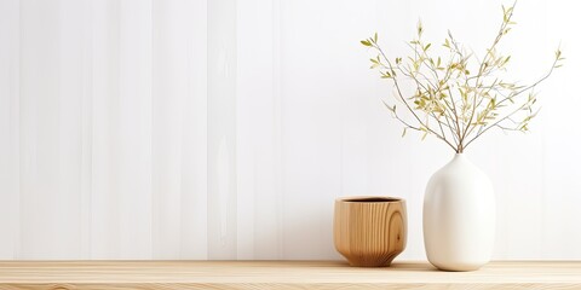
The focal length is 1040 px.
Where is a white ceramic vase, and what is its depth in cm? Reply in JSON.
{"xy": [459, 216], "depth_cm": 175.8}
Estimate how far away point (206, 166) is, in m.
1.920
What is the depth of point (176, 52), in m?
1.922
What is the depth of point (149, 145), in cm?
192.3
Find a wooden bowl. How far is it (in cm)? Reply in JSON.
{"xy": [369, 230], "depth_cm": 179.6}
